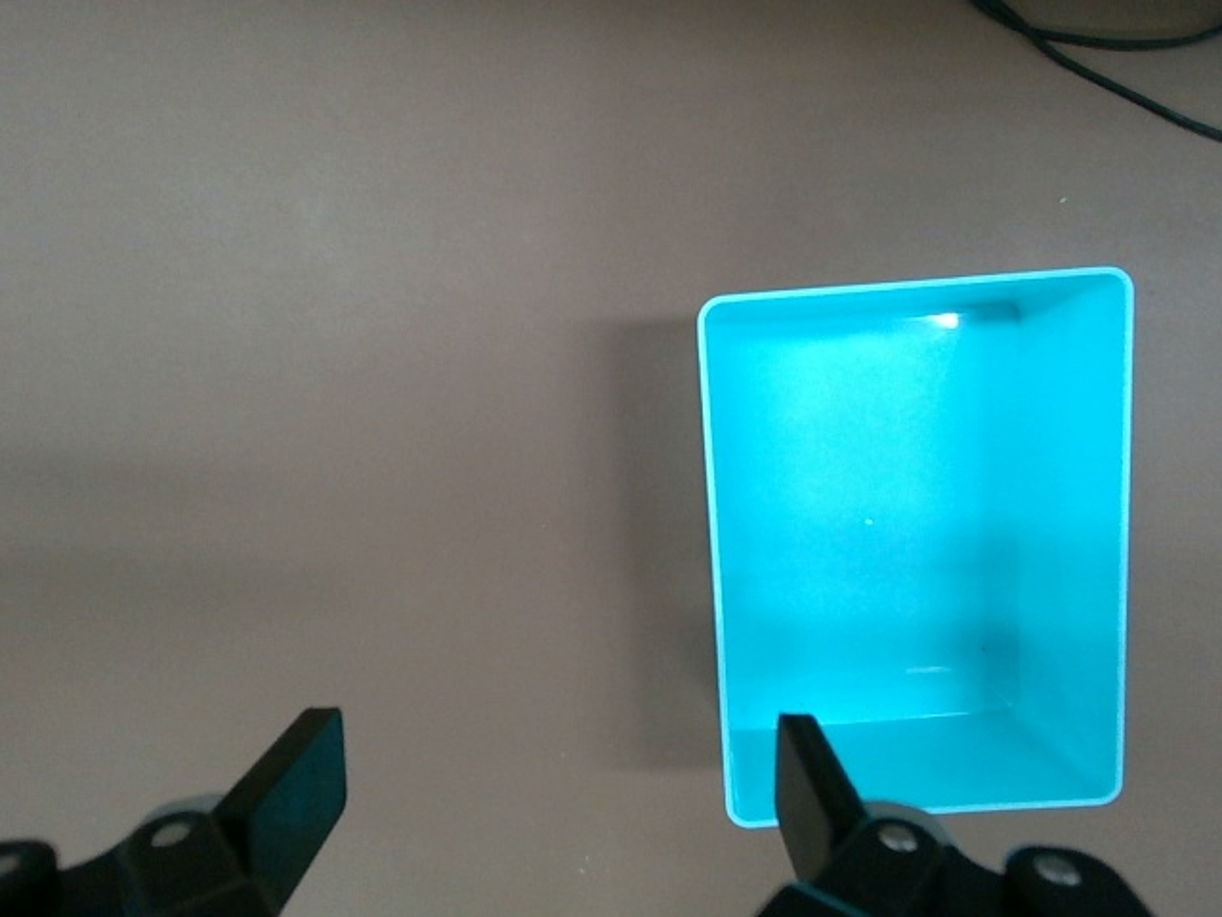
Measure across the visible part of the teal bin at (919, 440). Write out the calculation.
True span ≈ 24.9 cm
Edges: (713, 559), (1125, 535)
Span in the image = √((1125 − 713)² + (559 − 535)²) = 413 px
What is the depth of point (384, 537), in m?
0.527
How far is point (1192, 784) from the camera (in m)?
0.544
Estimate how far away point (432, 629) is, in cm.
53.5
